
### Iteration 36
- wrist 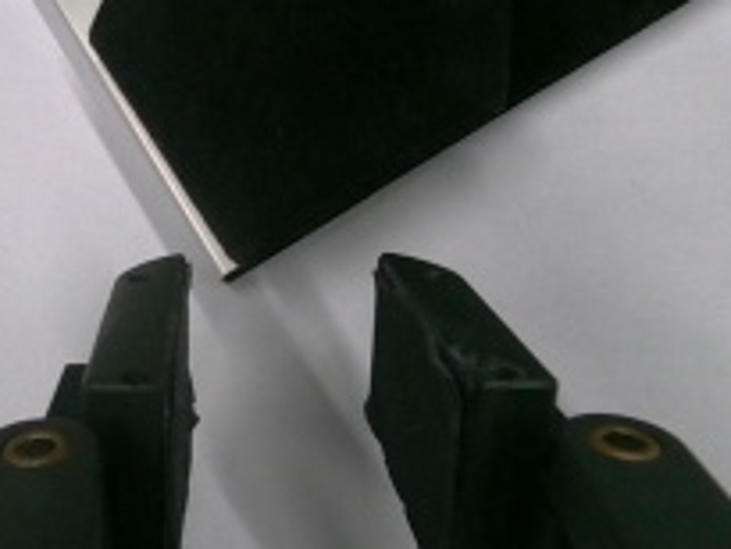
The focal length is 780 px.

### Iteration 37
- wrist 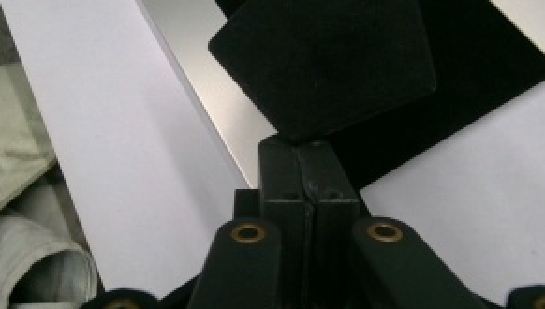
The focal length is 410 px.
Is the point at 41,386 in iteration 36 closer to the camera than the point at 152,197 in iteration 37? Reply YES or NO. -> YES
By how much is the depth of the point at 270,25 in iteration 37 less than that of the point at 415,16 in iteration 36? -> 25 mm
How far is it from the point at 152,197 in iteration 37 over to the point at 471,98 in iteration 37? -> 135 mm
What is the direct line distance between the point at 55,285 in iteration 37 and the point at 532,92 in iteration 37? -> 230 mm
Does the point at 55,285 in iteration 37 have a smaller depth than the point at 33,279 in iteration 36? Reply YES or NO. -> NO
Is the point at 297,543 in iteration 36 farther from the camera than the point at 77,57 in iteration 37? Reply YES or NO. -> NO
